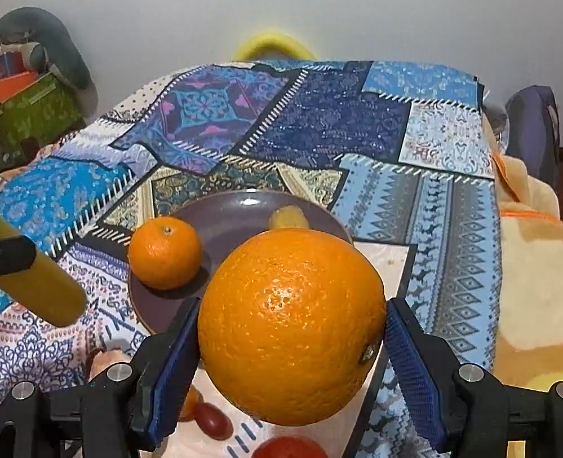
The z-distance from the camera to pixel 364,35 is 113 cm.
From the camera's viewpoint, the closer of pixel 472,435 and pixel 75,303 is pixel 472,435.
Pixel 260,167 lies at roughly 43 cm from the camera.
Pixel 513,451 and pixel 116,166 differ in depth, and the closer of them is pixel 513,451.
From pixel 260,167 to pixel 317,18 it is 99 cm.
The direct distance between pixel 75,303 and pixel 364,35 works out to 129 cm.
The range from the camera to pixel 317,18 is 111 cm.
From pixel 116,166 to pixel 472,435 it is 45 cm.
